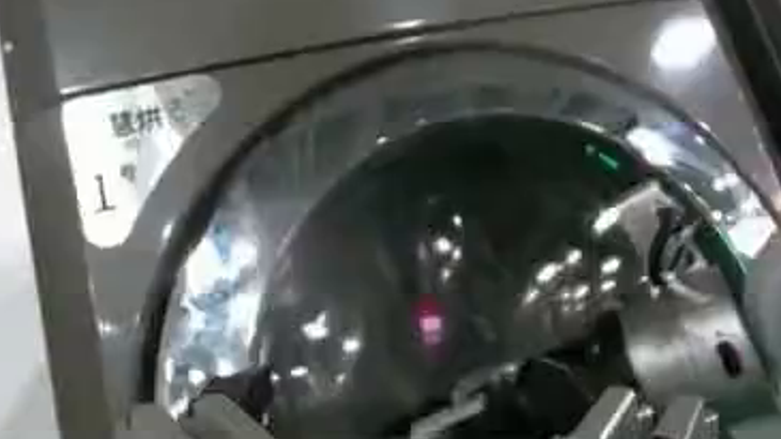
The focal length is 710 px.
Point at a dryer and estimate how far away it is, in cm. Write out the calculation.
Position in the image: (356, 108)
Edge pixels: (40, 288), (777, 171)
Size in the image = sqrt((777 - 40)^2 + (288 - 171)^2) = 746 px
Physical size ≈ 58.0 cm
Depth = focal length * physical size / size in the image = 710 * 58.0 / 746 = 55.2 cm
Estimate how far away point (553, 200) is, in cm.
57.7
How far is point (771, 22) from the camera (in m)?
0.673
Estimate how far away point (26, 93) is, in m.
0.518
